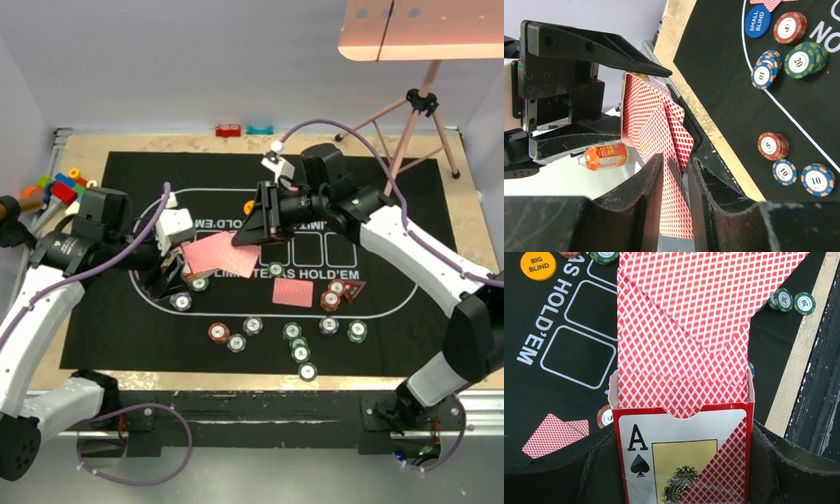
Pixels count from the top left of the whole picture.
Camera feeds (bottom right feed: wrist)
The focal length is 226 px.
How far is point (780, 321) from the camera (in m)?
0.38
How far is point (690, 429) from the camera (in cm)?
10.3
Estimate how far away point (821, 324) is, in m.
0.38
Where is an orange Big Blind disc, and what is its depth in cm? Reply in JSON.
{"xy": [537, 265], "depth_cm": 33.7}
